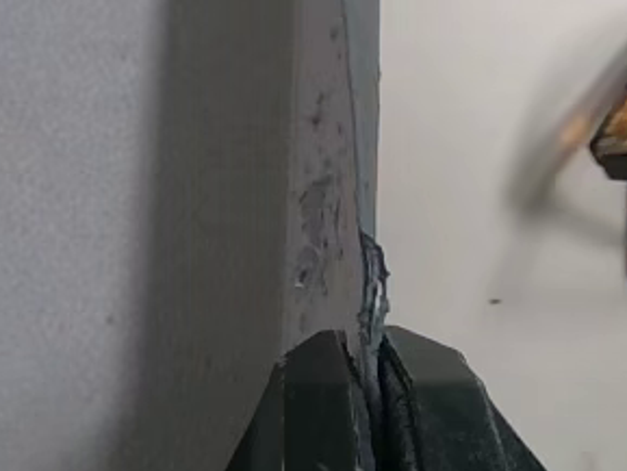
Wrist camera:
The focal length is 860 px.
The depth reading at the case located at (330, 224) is 0.10 m.
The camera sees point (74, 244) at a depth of 0.11 m.
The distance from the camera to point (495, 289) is 0.14 m.
